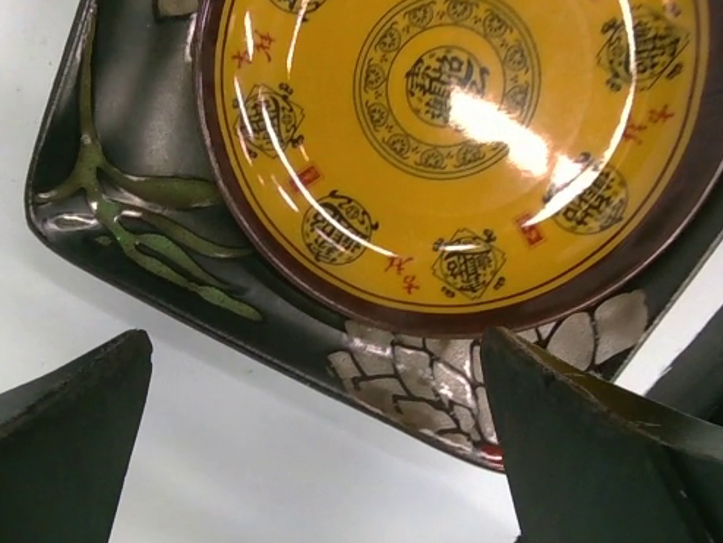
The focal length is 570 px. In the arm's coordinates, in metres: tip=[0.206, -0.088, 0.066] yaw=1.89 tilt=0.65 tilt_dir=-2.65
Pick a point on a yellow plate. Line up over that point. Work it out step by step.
Yellow plate: pixel (467, 119)
Spot straight below the gripper: (332, 298)
Gap right in the picture ≈ 0.041 m
Gap up in the picture ≈ 0.057 m
Picture right, in the arm's axes = (cos(yaw), sin(yaw)) = (cos(1.89), sin(1.89)) = (-0.314, 0.949)
Picture up, in the arm's axes = (-sin(yaw), cos(yaw)) = (-0.949, -0.314)
Move = gap right × picture right + gap up × picture up = 0.041 × (-0.314, 0.949) + 0.057 × (-0.949, -0.314) = (-0.067, 0.021) m
New position = tip + move = (0.206, -0.088) + (-0.067, 0.021) = (0.139, -0.067) m
Length of the move = √((-0.067)² + 0.021²) = 0.070 m
Lined up before moving (within 0.02 m)? 0.070 ≥ 0.02, so no
